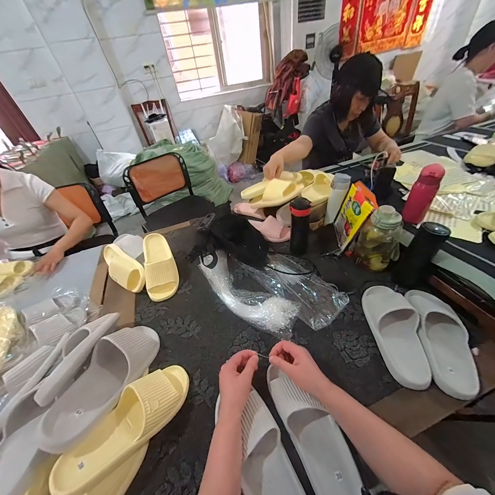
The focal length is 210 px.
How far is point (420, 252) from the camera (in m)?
0.60
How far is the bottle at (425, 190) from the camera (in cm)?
68.3
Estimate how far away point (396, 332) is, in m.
0.51
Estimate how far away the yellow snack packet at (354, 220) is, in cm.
76.1
